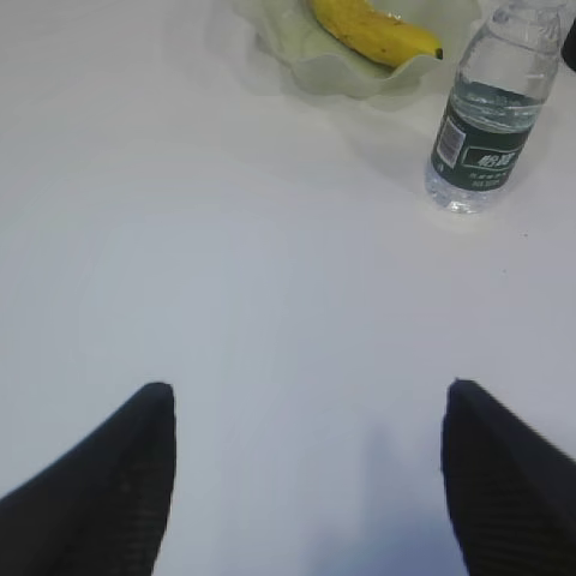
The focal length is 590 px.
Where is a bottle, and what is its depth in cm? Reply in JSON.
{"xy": [509, 65], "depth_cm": 35.4}
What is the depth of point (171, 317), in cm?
38.0
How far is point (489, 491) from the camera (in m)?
0.10
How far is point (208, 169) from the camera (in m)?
0.46
